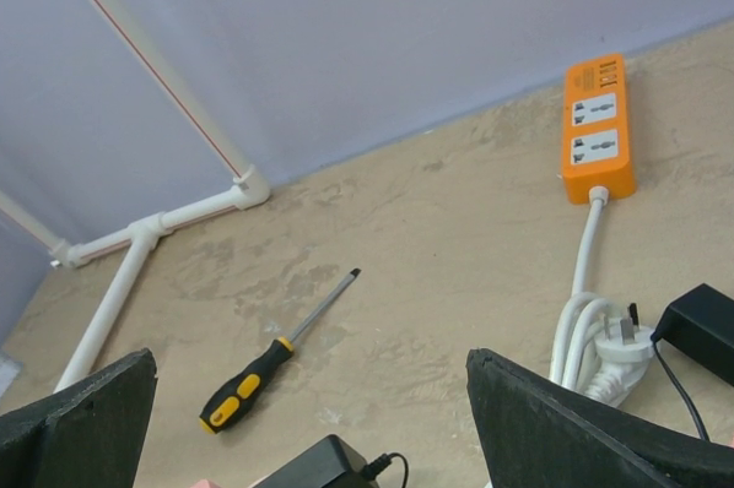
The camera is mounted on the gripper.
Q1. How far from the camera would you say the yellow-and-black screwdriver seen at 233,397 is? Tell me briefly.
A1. I'd say 45.0 cm.

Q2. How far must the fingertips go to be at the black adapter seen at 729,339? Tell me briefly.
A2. 25.4 cm.

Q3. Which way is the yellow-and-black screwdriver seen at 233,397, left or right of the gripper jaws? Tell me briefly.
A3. Looks like left.

